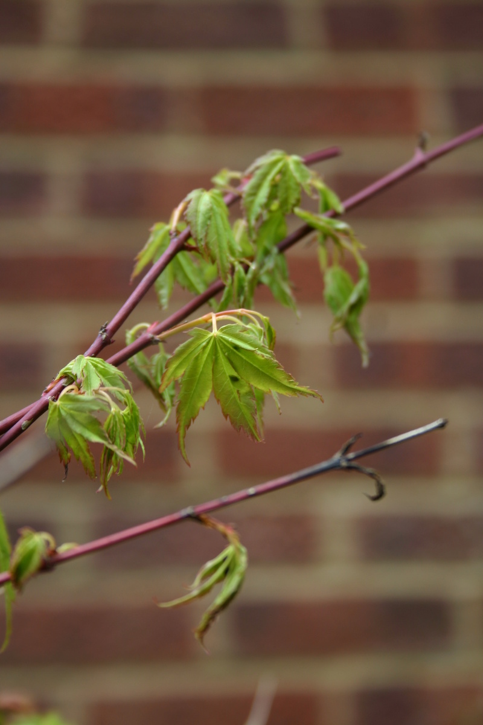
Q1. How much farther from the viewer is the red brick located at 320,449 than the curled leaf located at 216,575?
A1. The red brick located at 320,449 is farther by 0.595 m.

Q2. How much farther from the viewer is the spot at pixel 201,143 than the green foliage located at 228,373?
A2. The spot at pixel 201,143 is farther by 0.640 m.

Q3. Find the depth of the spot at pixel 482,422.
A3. Looks like 1.063 m.

